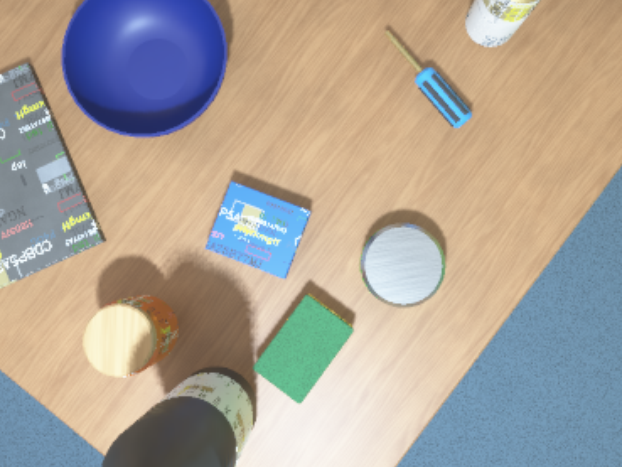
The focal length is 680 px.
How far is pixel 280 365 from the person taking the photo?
0.69 metres

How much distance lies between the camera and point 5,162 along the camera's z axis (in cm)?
72.2

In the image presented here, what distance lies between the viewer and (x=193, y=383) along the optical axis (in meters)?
0.63

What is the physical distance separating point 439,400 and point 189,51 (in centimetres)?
45.5

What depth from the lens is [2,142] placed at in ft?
2.37

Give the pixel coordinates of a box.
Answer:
[258, 230]

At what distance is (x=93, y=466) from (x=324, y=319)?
1000mm

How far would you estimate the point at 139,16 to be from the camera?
0.72 m

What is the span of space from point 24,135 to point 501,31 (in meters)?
0.51

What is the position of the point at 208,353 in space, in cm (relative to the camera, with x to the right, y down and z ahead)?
(-10.9, 12.6, 72.5)

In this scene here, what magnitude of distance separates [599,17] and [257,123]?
1.256ft

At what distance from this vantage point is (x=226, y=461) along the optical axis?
514mm

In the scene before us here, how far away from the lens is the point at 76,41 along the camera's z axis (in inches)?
27.47

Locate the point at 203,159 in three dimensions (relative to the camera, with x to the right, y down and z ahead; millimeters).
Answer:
(-117, -80, 732)

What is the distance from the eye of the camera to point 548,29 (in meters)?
0.73
